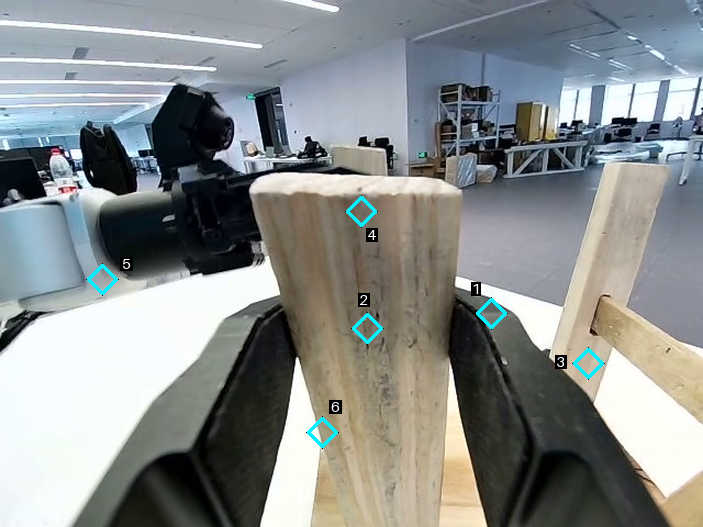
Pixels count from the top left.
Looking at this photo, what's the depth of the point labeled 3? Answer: The depth is 20.7 cm.
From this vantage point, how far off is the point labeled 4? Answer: About 7.0 cm.
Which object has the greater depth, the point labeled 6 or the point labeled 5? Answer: Farther: the point labeled 5
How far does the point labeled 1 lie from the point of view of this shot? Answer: About 7.5 cm.
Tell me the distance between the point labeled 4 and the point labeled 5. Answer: It comes to 17.1 cm.
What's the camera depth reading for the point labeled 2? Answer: Approximately 8.2 cm.
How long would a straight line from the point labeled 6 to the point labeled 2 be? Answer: Straight line: 4.4 cm.
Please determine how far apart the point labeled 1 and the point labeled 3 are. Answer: Looks like 17.8 cm.
